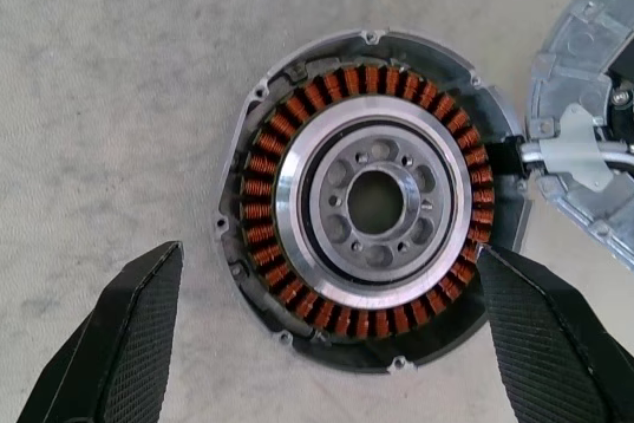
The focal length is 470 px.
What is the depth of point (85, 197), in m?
0.119
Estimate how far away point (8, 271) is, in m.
0.114
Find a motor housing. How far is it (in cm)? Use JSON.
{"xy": [371, 203], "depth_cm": 13.3}
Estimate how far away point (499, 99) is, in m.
0.134
